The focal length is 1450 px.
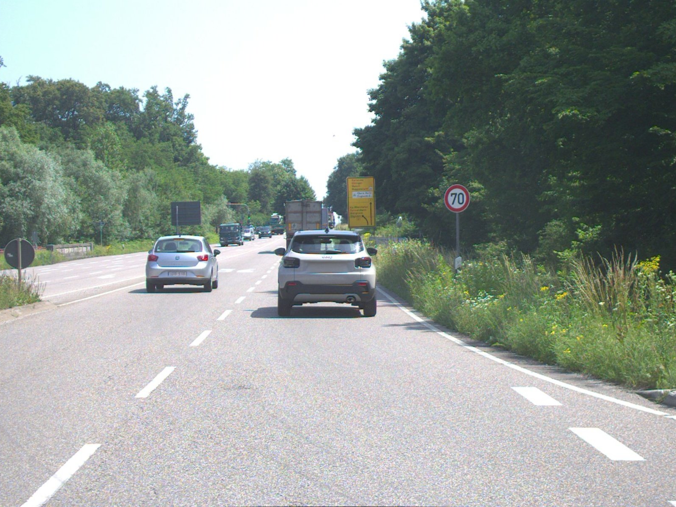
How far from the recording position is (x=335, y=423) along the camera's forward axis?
11.7 m

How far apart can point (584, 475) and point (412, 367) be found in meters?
7.17

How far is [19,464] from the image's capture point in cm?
952

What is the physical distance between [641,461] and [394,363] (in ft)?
23.5

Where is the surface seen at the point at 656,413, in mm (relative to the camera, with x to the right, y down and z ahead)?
(2774, 1382, 12613)

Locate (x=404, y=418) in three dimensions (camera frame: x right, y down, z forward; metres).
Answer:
(0.55, 1.36, 11.96)

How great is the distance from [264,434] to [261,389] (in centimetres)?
318

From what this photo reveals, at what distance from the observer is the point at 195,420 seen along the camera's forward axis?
11842 millimetres

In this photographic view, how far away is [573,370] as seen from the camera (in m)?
16.0

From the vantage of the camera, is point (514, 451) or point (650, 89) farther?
point (650, 89)

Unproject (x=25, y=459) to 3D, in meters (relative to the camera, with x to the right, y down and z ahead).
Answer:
(-2.13, 1.39, 9.83)

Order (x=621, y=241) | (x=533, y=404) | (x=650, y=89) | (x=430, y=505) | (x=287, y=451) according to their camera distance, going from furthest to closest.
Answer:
(x=621, y=241) → (x=650, y=89) → (x=533, y=404) → (x=287, y=451) → (x=430, y=505)

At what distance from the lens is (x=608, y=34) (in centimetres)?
3171

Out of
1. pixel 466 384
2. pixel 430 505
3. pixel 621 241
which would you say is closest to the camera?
pixel 430 505

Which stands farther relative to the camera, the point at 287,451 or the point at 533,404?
the point at 533,404

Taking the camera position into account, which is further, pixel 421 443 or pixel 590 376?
pixel 590 376

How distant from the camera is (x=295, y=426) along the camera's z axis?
11.6 m

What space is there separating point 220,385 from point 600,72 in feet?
56.2

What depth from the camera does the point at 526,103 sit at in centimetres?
3426

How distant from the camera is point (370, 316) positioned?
26591 mm

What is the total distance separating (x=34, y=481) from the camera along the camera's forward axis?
29.1ft

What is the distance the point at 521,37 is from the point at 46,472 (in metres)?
26.4

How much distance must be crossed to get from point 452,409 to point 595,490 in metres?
3.93
